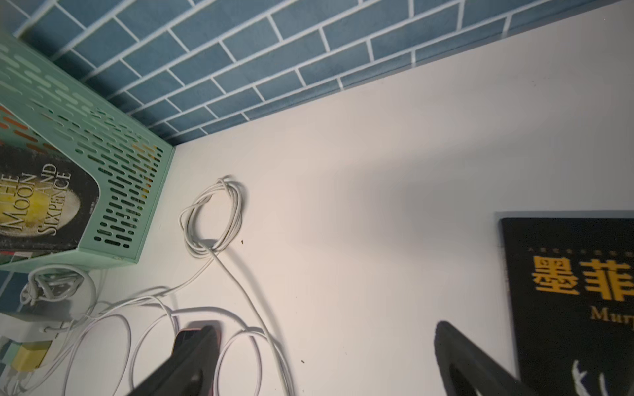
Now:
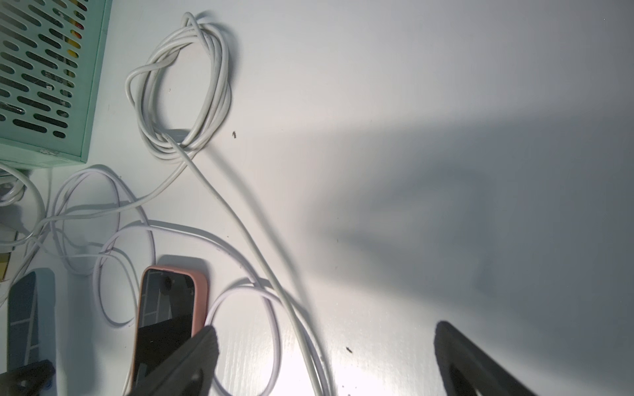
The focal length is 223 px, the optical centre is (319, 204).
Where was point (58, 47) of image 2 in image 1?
[137, 194]
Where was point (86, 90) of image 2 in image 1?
[146, 216]
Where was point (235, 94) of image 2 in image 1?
[244, 220]
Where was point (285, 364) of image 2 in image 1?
[264, 378]
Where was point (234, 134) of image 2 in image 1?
[242, 241]
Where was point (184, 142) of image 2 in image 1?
[214, 246]
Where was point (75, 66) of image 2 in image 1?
[144, 203]
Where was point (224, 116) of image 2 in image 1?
[237, 232]
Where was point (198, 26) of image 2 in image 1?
[225, 183]
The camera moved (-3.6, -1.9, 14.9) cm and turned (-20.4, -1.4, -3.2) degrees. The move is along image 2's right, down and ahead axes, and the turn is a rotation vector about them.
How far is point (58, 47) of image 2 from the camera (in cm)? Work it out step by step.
Match in image 1: (137, 194)
Lens distortion: small, but non-square pixels can throw off triangulation
Estimated depth ≈ 26.2 cm
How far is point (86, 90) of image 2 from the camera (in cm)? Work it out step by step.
Match in image 1: (146, 216)
Lens distortion: small, but non-square pixels can throw off triangulation
Estimated depth ≈ 28.3 cm
